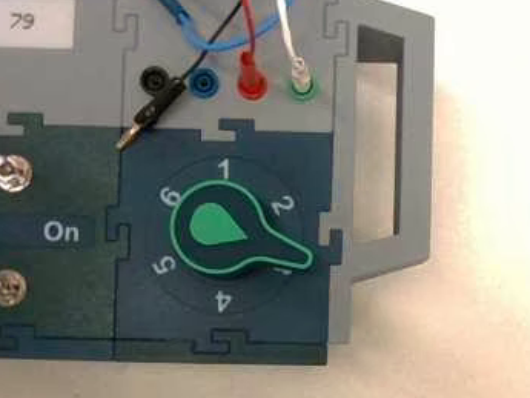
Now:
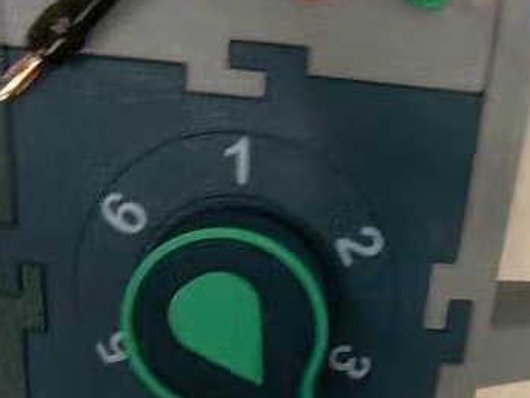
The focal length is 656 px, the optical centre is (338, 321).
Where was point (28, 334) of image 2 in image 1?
[118, 261]
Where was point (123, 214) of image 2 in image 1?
[170, 197]
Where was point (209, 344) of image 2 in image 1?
[210, 236]
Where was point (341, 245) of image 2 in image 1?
[274, 205]
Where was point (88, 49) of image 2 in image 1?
[157, 126]
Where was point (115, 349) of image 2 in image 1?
[163, 266]
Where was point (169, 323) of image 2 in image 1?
[190, 229]
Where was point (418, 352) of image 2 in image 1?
[317, 259]
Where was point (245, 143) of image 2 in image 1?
[226, 161]
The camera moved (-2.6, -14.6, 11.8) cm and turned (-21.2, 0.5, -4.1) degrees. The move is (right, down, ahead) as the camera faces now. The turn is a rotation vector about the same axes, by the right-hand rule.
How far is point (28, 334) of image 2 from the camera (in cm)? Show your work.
Same point in image 1: (118, 261)
Lens distortion: small
With the camera's turn undone = (118, 261) rotated by (21.2, -0.5, 4.1) degrees = (100, -24)
Disparity in y = -24 - 334 = -358 px
Pixels from centre = -24 - 321 = -345 px
Depth = (focal length * move down - pixels from centre * move ahead) / disparity = (656 * (-14.6) - (-345) * 11.8) / (-358) = (-9577.6 - (-4071)) / (-358) = -5506.6 / (-358) = 15.4 cm
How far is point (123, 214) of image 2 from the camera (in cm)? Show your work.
Same point in image 1: (170, 197)
Lens distortion: small
With the camera's turn undone = (170, 197) rotated by (21.2, -0.5, 4.1) degrees = (157, -103)
Disparity in y = -103 - 214 = -317 px
Pixels from centre = -103 - 321 = -424 px
Depth = (focal length * move down - pixels from centre * move ahead) / disparity = (656 * (-14.6) - (-424) * 11.8) / (-317) = (-9577.6 - (-5003.2)) / (-317) = -4574.4 / (-317) = 14.4 cm
